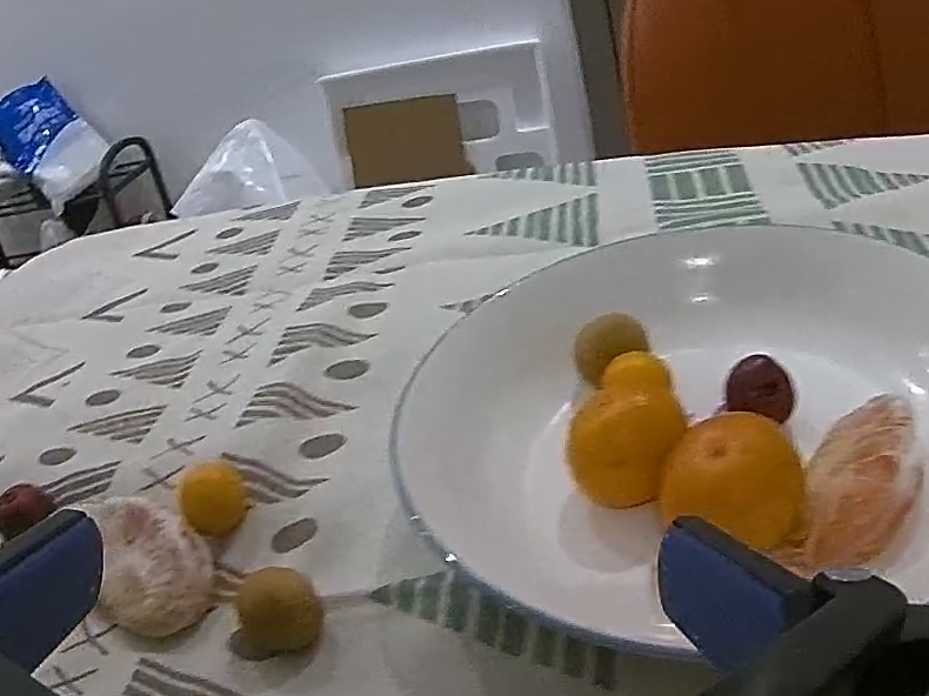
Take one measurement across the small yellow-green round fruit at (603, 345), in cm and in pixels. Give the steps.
Actual span ≈ 2.8 cm
Endpoints: (576, 366), (638, 321)
Span in pixels = √((638 - 576)² + (366 - 321)²) = 77 px
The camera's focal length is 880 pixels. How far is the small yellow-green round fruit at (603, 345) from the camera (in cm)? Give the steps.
Depth = focal length · actual span / span in pixels = 880 · 2.8 / 77 = 32.0 cm
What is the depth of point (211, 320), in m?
0.461
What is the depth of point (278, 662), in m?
0.244
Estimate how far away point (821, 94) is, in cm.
65.3
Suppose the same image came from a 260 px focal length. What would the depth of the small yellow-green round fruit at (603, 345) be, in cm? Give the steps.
Depth = focal length · actual span / span in pixels = 260 · 2.8 / 77 = 9.5 cm
